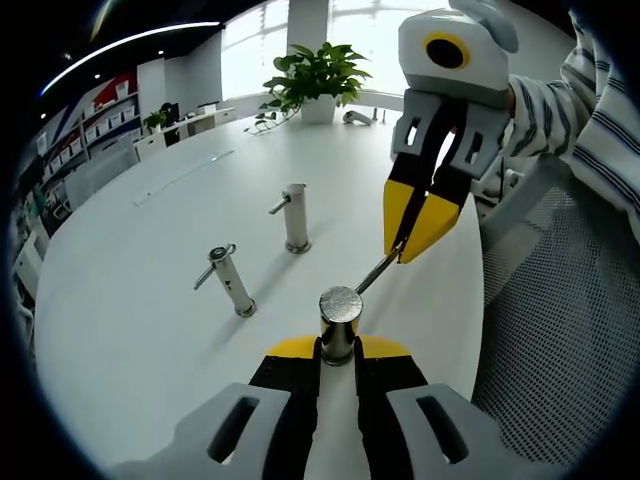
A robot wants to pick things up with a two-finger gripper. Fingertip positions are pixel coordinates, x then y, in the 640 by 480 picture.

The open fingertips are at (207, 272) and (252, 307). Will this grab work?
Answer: Yes

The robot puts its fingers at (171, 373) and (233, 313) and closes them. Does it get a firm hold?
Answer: No

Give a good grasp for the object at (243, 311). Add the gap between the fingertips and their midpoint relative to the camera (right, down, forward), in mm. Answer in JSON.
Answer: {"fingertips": [[205, 287], [253, 290]], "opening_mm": 38, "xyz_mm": [-72, 31, 130]}

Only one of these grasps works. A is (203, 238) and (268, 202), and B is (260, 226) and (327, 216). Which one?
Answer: B

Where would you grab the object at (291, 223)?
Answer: [[272, 218], [318, 221]]

